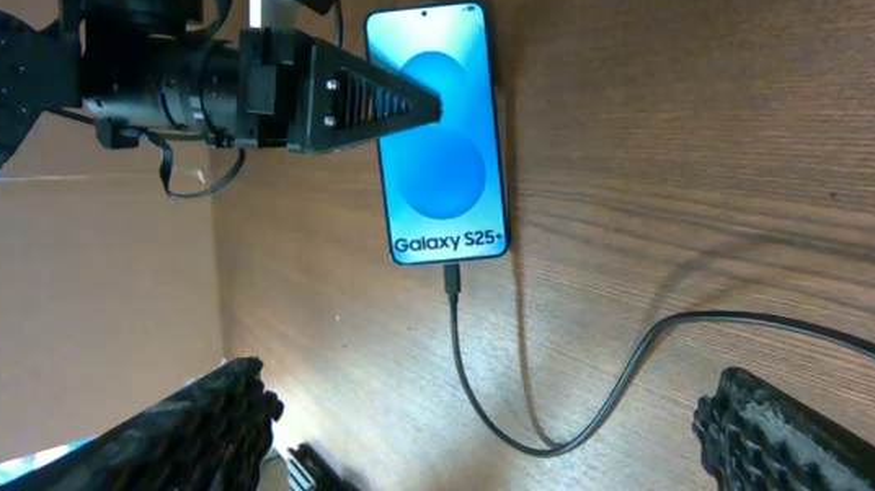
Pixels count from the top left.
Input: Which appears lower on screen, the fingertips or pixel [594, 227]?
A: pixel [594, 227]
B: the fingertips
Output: B: the fingertips
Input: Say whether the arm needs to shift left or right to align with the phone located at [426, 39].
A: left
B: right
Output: A: left
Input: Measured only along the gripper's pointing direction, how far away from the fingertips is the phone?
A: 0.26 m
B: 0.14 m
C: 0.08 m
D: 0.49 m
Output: A: 0.26 m
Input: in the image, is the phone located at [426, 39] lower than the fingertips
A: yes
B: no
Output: B: no
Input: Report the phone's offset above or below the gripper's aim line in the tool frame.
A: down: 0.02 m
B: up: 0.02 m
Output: B: up: 0.02 m
